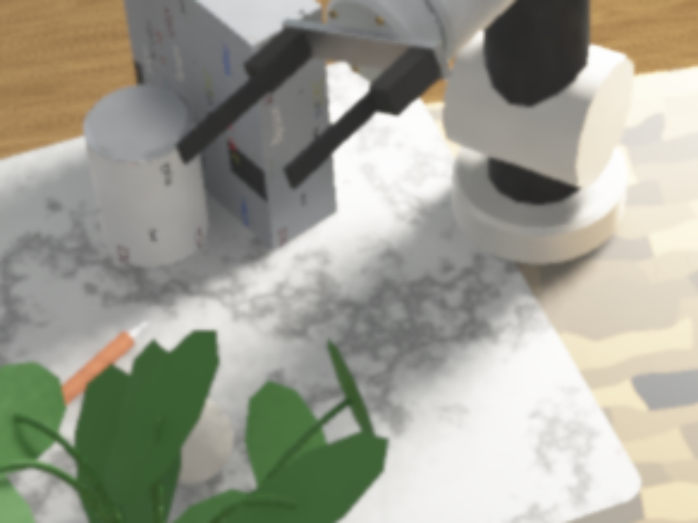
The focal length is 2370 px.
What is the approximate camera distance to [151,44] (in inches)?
63.65

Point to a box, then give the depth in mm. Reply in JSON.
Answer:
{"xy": [204, 48], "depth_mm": 1550}

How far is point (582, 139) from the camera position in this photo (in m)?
1.521

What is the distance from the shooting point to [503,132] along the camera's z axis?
1.545 meters

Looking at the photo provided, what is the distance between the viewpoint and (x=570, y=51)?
4.922ft

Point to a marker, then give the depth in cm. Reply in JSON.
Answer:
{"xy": [101, 359], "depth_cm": 155.3}

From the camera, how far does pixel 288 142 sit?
1.569 m

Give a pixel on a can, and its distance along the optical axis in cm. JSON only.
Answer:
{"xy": [144, 177], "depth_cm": 155.5}
